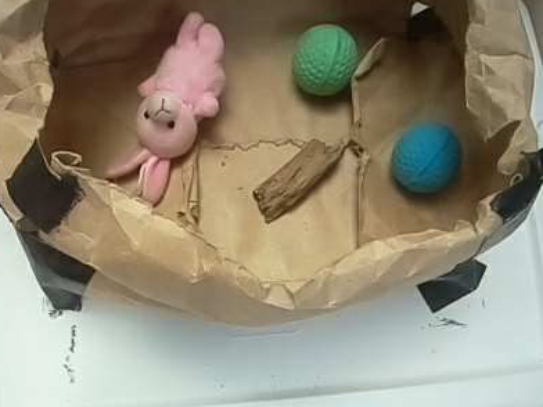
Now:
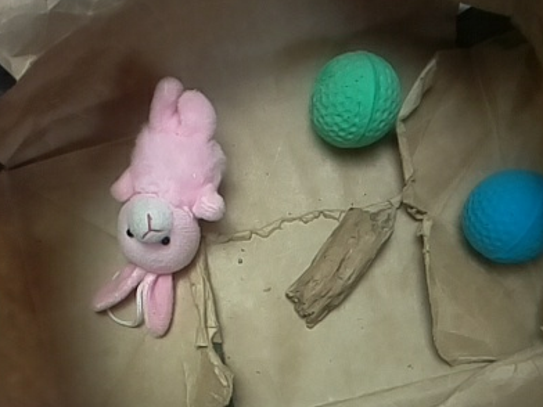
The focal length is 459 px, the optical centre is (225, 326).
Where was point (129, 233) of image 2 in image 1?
[146, 114]
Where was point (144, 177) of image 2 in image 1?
[164, 78]
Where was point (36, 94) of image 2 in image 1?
[99, 9]
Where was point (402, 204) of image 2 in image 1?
[350, 142]
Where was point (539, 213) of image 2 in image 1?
[442, 149]
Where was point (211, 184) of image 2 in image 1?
[211, 92]
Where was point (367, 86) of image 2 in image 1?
[332, 44]
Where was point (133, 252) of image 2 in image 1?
[145, 131]
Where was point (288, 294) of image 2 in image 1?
[255, 191]
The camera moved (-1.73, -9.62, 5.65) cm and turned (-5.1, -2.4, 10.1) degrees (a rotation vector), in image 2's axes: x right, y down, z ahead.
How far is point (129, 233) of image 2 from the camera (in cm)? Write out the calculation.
Match in image 1: (146, 114)
Lens distortion: small
With the camera's turn undone = (146, 114) rotated by (5.1, 2.4, -10.1) degrees = (122, 81)
Parallax in y = 81 - 233 = -152 px
Pixels from centre = 81 - 326 = -245 px
Depth = (focal length × move down - pixels from centre × move ahead) / parallax = (459 × (-9.62) - (-245) × 5.65) / (-152) = (-4415.58 - (-1384.25)) / (-152) = -3031.33 / (-152) = 19.9 cm
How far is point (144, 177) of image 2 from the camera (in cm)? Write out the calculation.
Match in image 1: (164, 78)
Lens distortion: too large to triangulate
Estimated depth ≈ 19.2 cm
